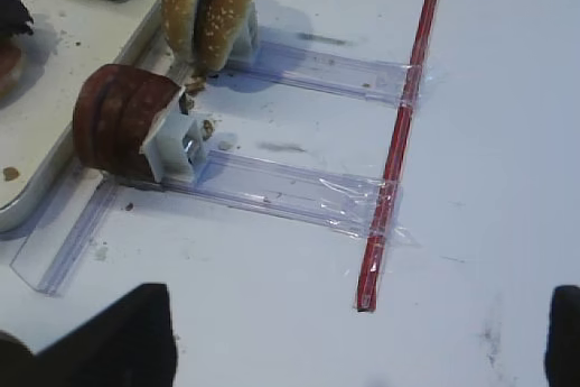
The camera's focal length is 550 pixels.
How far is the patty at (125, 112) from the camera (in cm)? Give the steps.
Actual size ≈ 6.2 cm
Edge pixels: (106, 172), (140, 69)
Apparent size = sqrt((140 - 106)^2 + (172 - 69)^2) = 108 px
Distance from the camera = focal length * actual size / apparent size = 550 * 6.2 / 108 = 31.6 cm
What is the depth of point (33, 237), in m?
0.312
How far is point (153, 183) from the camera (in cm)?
32.6
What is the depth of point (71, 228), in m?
0.317
